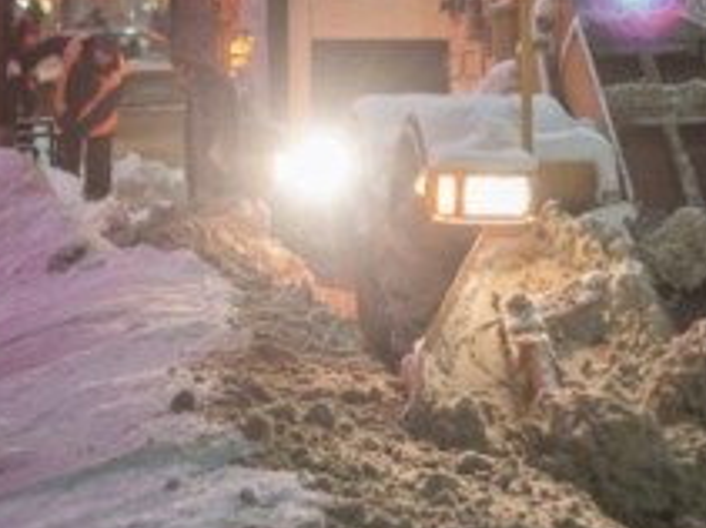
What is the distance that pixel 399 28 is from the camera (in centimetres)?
1415

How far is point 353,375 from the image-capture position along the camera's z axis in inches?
395

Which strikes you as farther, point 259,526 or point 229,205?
point 229,205

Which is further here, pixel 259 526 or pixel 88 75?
pixel 88 75

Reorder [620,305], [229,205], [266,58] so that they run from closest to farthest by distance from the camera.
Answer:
1. [620,305]
2. [266,58]
3. [229,205]

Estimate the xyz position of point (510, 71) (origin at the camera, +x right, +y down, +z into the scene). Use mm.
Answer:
(801, -979, 11386)

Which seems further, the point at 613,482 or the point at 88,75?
the point at 88,75

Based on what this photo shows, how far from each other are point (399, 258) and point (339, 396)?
1.48 meters

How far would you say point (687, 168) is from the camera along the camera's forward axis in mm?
10219

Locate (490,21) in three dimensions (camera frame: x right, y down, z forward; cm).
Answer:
(78, -137, 1265)

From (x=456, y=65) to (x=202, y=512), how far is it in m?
7.02

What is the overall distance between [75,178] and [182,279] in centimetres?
824

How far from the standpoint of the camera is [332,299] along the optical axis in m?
13.9

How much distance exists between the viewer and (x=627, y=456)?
315 inches

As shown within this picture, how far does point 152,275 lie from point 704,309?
15.9ft

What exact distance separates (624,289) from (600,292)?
0.10m

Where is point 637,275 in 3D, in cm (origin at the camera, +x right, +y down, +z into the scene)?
(116, 5, 913)

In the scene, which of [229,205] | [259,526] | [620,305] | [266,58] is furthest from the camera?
[229,205]

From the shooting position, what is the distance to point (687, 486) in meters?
7.92

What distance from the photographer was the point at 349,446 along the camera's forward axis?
812cm

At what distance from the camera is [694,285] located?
951 centimetres

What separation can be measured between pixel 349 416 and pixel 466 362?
65 centimetres

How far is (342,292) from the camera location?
1395 cm
